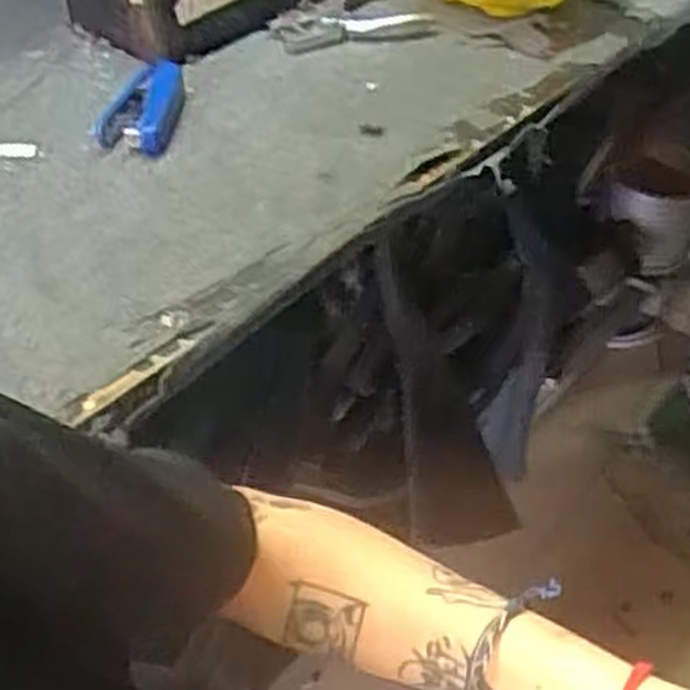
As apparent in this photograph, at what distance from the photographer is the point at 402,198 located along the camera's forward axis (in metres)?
0.779

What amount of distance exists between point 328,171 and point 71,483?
0.533 m

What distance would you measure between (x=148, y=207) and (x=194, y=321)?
0.134 metres

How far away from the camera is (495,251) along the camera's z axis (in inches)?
49.19

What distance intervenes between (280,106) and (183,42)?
4.21 inches

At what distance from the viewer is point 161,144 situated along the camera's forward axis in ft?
2.677

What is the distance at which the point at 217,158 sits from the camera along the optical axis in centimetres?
81.2

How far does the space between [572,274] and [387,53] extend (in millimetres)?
834

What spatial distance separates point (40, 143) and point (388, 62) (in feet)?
1.041

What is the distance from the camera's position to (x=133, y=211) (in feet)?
2.483

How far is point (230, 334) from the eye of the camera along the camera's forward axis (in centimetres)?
68.0

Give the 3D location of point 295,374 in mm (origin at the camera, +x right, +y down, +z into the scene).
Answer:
(-50, 37, 1115)

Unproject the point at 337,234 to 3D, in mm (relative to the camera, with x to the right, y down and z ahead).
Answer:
(-1, -82, 735)

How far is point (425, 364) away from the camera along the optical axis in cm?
112.9

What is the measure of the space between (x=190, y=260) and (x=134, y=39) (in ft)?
0.893

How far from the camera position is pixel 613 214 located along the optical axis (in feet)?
5.909

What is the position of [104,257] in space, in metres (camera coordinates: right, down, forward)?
(-0.164, -0.060, 0.723)

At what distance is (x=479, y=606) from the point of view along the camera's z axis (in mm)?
346
